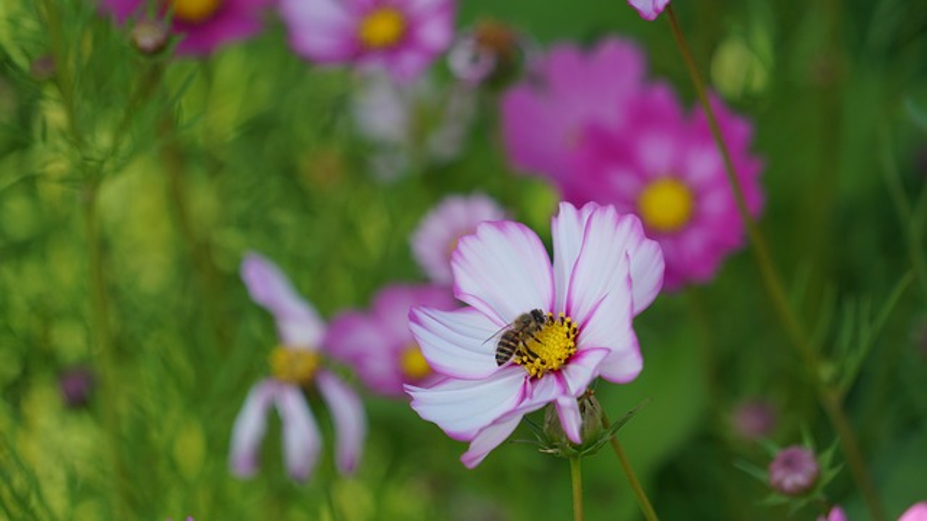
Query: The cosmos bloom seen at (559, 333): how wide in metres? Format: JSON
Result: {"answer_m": 0.054}
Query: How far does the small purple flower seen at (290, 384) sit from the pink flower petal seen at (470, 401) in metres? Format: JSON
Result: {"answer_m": 0.138}
